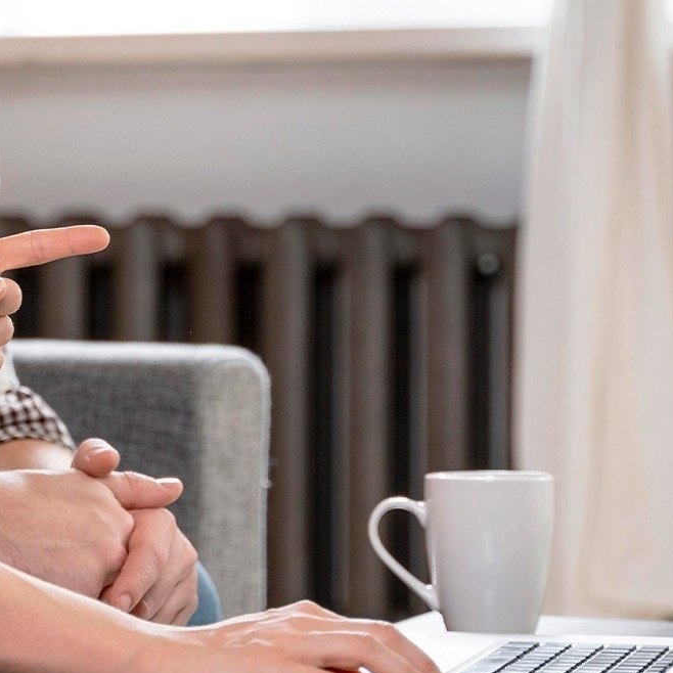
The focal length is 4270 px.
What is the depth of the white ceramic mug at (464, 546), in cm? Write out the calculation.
Edges: (369, 539), (553, 539)
True size ≈ 11.4 cm
Size in pixels = 553 - 369 = 184 px
Depth = focal length * true size / size in pixels = 4270 * 11.4 / 184 = 264.6 cm
